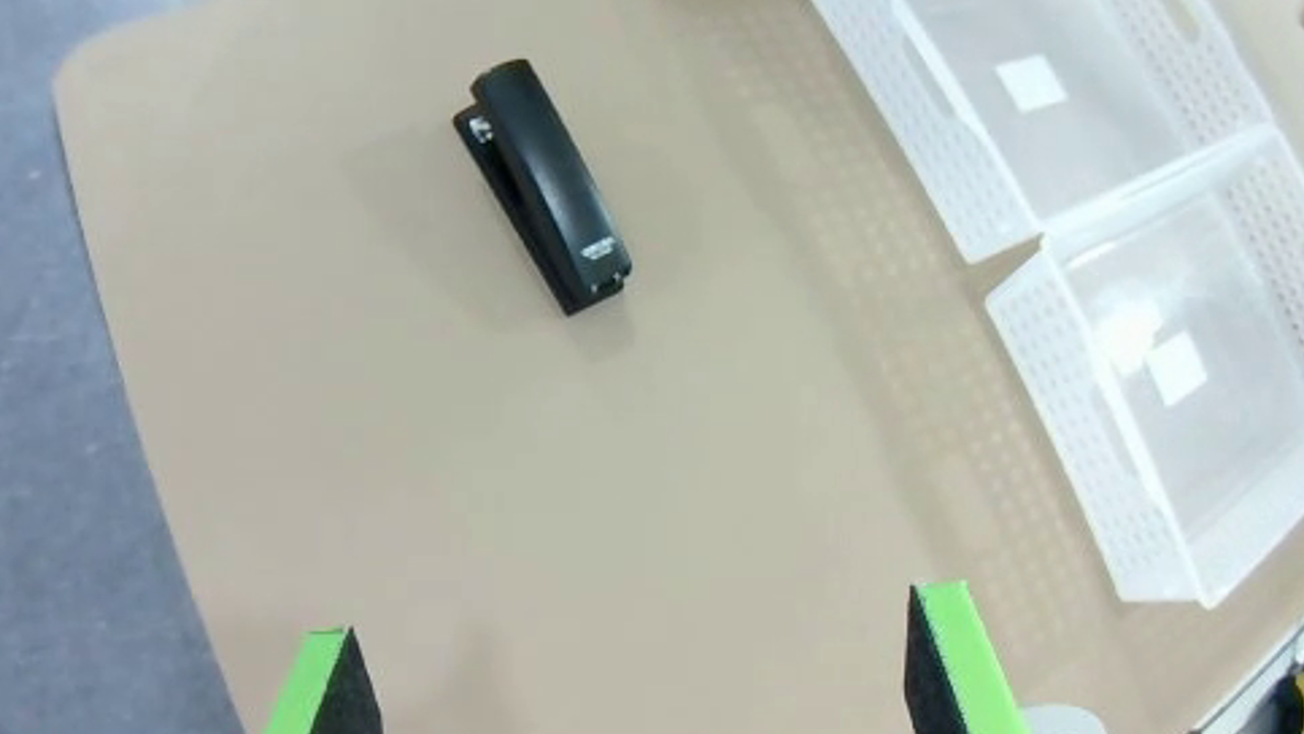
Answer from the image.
Input: I want to know how far the black stapler is from the camera.
Output: Approx. 43.6 centimeters.
Input: What is the real-world size of the black stapler at its longest?
Output: Approx. 11.7 centimeters.
